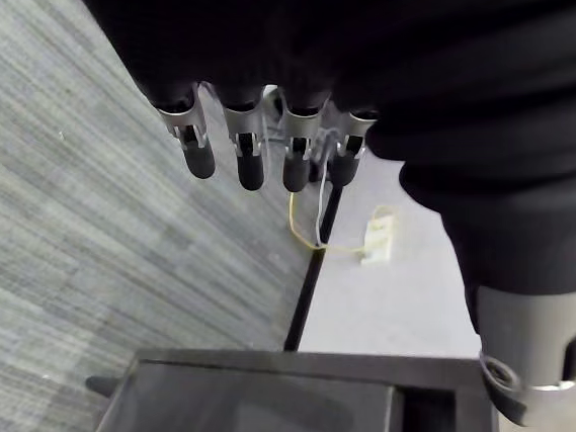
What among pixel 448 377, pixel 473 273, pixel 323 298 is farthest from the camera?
pixel 323 298

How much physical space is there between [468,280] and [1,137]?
73.1 cm

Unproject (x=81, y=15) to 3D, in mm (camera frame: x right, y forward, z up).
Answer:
(-431, 684, 419)

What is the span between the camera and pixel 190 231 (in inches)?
28.82

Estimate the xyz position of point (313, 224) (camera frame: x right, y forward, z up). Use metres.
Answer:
(0.084, 1.002, -0.025)

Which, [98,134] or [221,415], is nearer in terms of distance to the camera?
[221,415]

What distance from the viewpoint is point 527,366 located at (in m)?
0.067

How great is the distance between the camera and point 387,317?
74.3cm

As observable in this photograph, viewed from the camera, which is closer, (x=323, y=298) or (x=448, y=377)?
(x=448, y=377)

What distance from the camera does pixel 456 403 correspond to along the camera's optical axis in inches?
5.16

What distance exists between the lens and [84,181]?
61.6 centimetres

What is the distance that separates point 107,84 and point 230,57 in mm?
761

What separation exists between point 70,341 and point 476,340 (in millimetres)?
752

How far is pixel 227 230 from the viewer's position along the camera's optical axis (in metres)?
0.800

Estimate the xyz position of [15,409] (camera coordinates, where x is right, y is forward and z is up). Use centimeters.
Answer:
(-41.5, 47.2, -29.5)

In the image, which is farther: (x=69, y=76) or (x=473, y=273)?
(x=69, y=76)

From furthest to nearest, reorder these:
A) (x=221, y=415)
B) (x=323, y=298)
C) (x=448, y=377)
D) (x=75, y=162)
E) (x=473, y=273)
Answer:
(x=323, y=298) > (x=75, y=162) > (x=221, y=415) > (x=448, y=377) > (x=473, y=273)

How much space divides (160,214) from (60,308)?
24.6 centimetres

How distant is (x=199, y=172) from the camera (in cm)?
16.8

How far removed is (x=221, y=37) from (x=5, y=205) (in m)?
0.651

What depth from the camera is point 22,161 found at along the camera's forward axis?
0.564 m

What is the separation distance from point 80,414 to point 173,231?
14.33 inches

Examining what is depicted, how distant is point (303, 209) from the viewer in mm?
985
